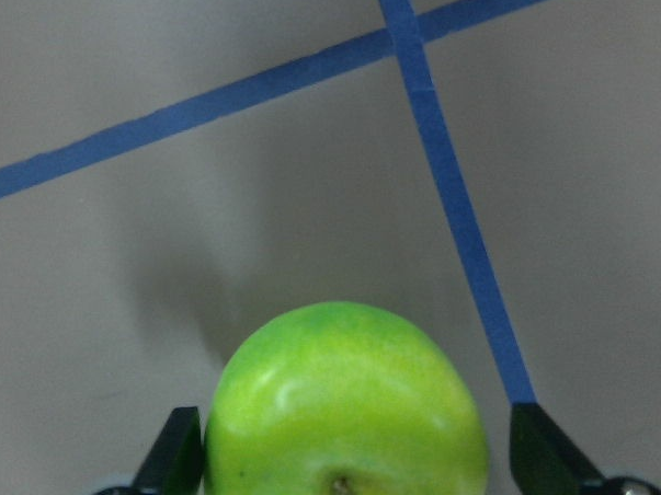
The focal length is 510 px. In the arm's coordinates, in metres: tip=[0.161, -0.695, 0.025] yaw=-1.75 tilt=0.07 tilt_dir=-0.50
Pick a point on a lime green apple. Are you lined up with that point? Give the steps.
Lime green apple: at (338, 401)
Where the gripper would land: (352, 416)
Gap right in the image ≈ -0.007 m
Gap up in the image ≈ 0.014 m
Image right, in the arm's axes = (cos(yaw), sin(yaw)) = (cos(-1.75), sin(-1.75)) = (-0.178, -0.984)
Image up, in the arm's axes = (-sin(yaw), cos(yaw)) = (0.984, -0.178)
Move = gap right * image right + gap up * image up = -0.007 * (-0.178, -0.984) + 0.014 * (0.984, -0.178) = (0.015, 0.004) m
New position = tip + move = (0.161, -0.695) + (0.015, 0.004) = (0.176, -0.691) m
Distance to move = sqrt(0.015^2 + 0.004^2) = 0.016 m
Lined up (within 0.02 m)? 0.016 < 0.02, so yes
